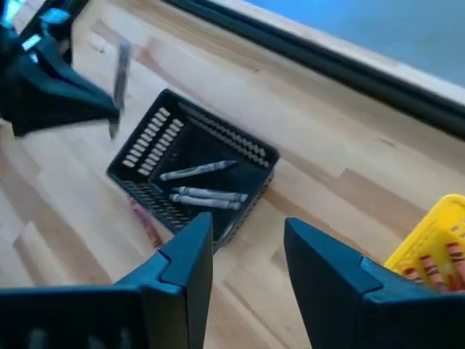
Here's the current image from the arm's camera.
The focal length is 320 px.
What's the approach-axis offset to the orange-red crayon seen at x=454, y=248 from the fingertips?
10.7 centimetres
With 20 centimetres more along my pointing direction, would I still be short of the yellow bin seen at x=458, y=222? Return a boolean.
False
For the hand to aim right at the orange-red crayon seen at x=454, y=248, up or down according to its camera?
Down
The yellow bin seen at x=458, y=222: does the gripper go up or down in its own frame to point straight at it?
Down
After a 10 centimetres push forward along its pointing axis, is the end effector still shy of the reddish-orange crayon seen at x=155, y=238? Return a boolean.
True
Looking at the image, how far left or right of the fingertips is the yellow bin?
15.5 centimetres right
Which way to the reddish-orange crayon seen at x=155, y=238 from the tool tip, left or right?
Left
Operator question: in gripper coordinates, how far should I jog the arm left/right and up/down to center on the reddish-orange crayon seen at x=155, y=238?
9.1 centimetres left, 13.4 centimetres down
